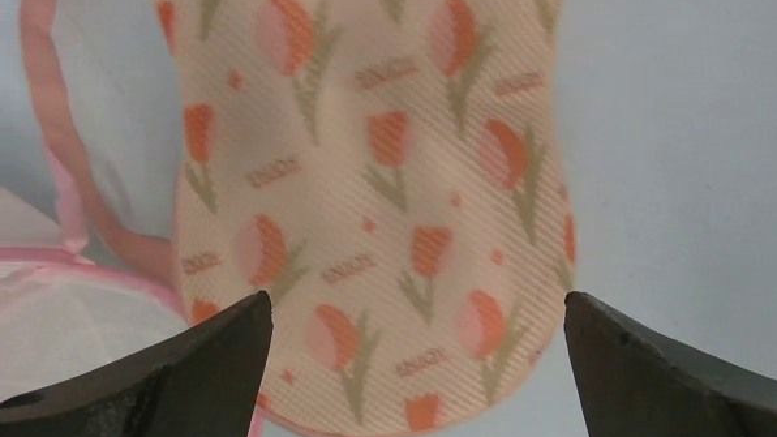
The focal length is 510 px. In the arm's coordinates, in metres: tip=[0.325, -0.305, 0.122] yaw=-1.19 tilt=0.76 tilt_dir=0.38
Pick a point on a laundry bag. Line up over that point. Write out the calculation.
Laundry bag: pixel (369, 171)
Where the gripper would land: (418, 270)
Gap right in the image ≈ -0.019 m
Gap up in the image ≈ 0.041 m
Image right, in the arm's axes = (cos(yaw), sin(yaw)) = (cos(-1.19), sin(-1.19)) = (0.372, -0.928)
Image up, in the arm's axes = (-sin(yaw), cos(yaw)) = (0.928, 0.372)
Move = gap right × image right + gap up × image up = -0.019 × (0.372, -0.928) + 0.041 × (0.928, 0.372) = (0.031, 0.033) m
New position = tip + move = (0.325, -0.305) + (0.031, 0.033) = (0.356, -0.272) m
Length of the move = √(0.031² + 0.033²) = 0.045 m
Lined up before the move (within 0.02 m)? 0.045 ≥ 0.02, so no
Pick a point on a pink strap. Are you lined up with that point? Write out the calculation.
Pink strap: pixel (146, 253)
Where the gripper would land: (418, 270)
Gap right in the image ≈ -0.139 m
Gap up in the image ≈ 0.003 m
Image right, in the arm's axes = (cos(yaw), sin(yaw)) = (cos(-1.19), sin(-1.19)) = (0.372, -0.928)
Image up, in the arm's axes = (-sin(yaw), cos(yaw)) = (0.928, 0.372)
Move = gap right × image right + gap up × image up = -0.139 × (0.372, -0.928) + 0.003 × (0.928, 0.372) = (-0.049, 0.130) m
New position = tip + move = (0.325, -0.305) + (-0.049, 0.130) = (0.276, -0.175) m
Length of the move = √((-0.049)² + 0.130²) = 0.139 m
Lined up (within 0.02 m)? 0.139 ≥ 0.02, so no
